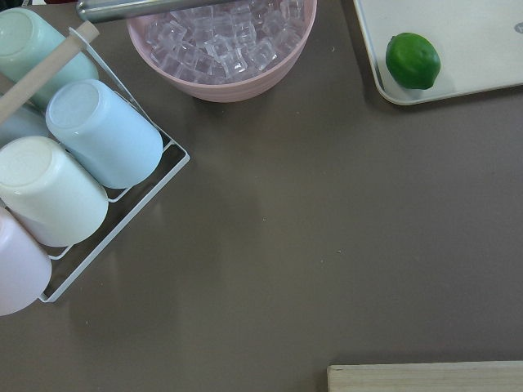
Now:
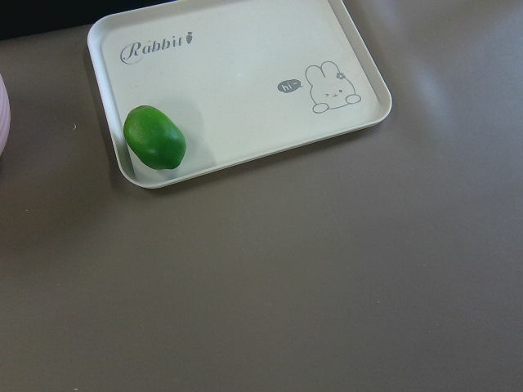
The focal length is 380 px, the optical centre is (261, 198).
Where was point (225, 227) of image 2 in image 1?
[462, 145]
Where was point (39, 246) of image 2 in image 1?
[308, 141]
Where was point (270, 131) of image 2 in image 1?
[506, 67]
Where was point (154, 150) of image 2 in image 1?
[416, 70]
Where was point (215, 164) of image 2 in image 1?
[455, 90]
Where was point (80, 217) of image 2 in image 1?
[340, 122]
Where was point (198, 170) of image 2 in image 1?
[440, 94]
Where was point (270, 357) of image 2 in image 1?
[497, 255]
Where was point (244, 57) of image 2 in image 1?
out of view
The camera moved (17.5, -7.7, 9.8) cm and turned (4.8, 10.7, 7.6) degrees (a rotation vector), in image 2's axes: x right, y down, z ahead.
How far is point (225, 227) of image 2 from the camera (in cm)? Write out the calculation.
Match in image 1: (462, 145)
Lens distortion: small
Corrected for the turn = (462, 145) rotated by (-4.8, -10.7, -7.6) degrees = (371, 160)
Disparity in x = 371 − 225 = 146 px
Pixels from centre = 371 − 261 = 110 px
Depth = (focal length × move right − pixels from centre × move ahead) / disparity = (380 × 17.5 − 110 × 9.8) / 146 = (6650 − 1078) / 146 = 5572 / 146 = 38.2 cm
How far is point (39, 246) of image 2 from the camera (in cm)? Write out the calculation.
Match in image 1: (308, 141)
Lens distortion: small
Corrected for the turn = (308, 141) rotated by (-4.8, -10.7, -7.6) degrees = (231, 172)
Disparity in x = 231 − 39 = 192 px
Pixels from centre = 231 − 261 = -30 px
Depth = (focal length × move right − pixels from centre × move ahead) / disparity = (380 × 17.5 − (-30) × 9.8) / 192 = (6650 − (-294)) / 192 = 6944 / 192 = 36.2 cm
